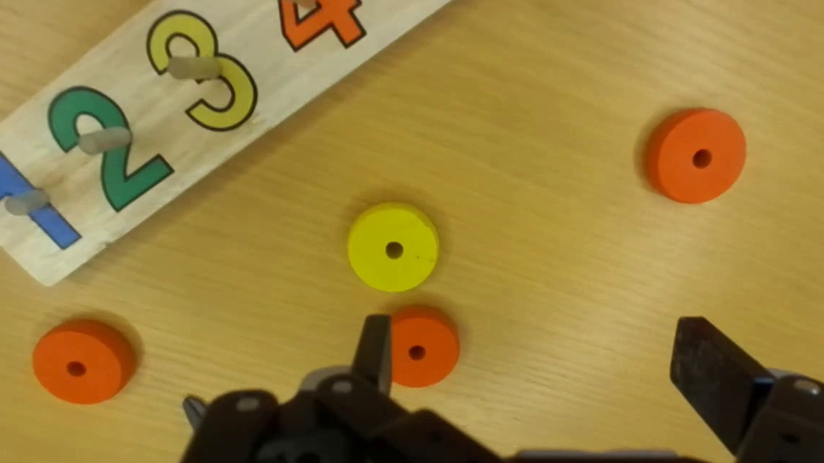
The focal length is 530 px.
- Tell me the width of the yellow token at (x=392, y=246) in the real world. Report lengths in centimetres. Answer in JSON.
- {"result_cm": 3.6}
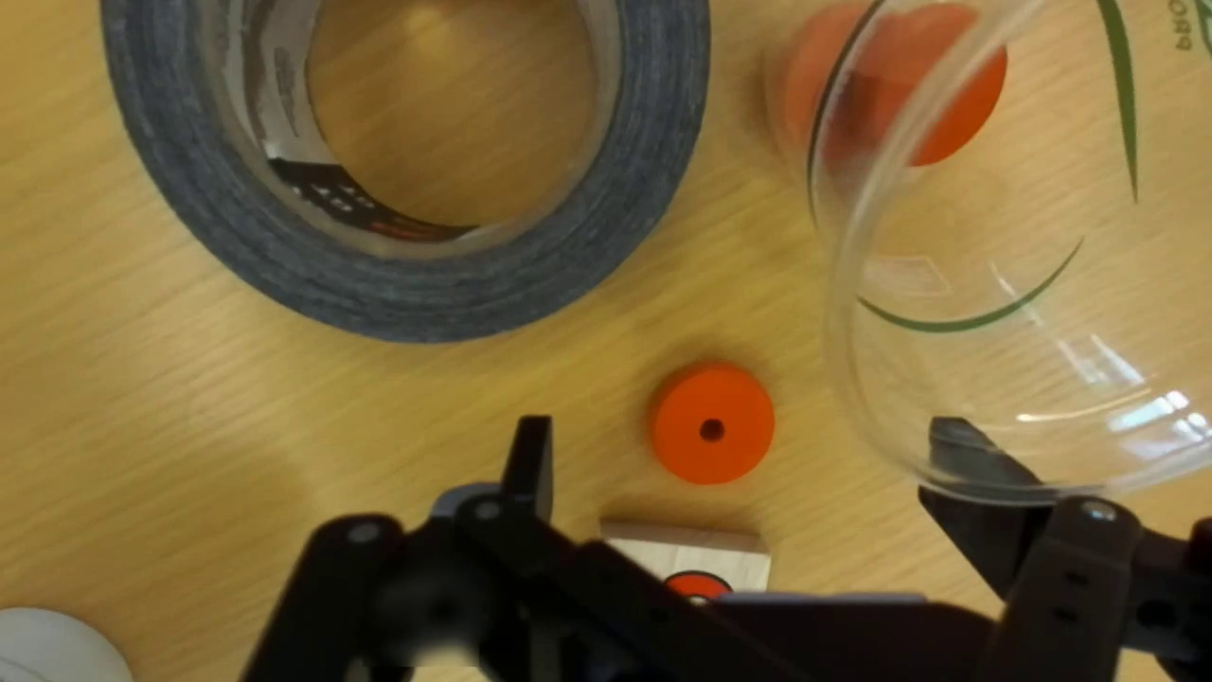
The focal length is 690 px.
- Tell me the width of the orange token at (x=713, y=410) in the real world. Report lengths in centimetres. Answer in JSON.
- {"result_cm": 3.7}
